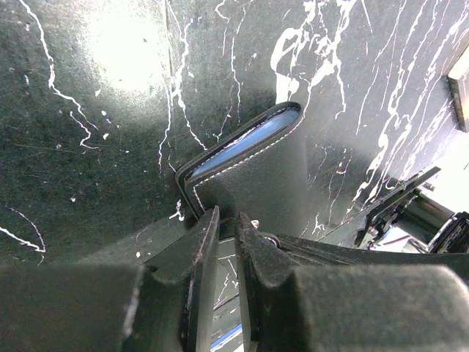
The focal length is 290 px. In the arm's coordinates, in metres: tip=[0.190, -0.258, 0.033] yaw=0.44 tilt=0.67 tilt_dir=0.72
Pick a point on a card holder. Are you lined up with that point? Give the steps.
Card holder: at (253, 174)
Where the gripper would land if lowered straight down: (223, 212)
Offset right in the picture: about 0.017 m
Offset up in the picture: about 0.019 m
Picture right, in the arm's axes = (cos(yaw), sin(yaw)) = (cos(0.44), sin(0.44)) = (0.905, 0.426)
Picture up, in the arm's axes = (-sin(yaw), cos(yaw)) = (-0.426, 0.905)
Move = offset right * picture right + offset up * picture up = 0.017 * (0.905, 0.426) + 0.019 * (-0.426, 0.905) = (0.007, 0.024) m
New position = tip + move = (0.190, -0.258) + (0.007, 0.024) = (0.197, -0.234) m
Length of the move = sqrt(0.007^2 + 0.024^2) = 0.025 m
Lined up (within 0.02 m)? 0.025 >= 0.02, so no
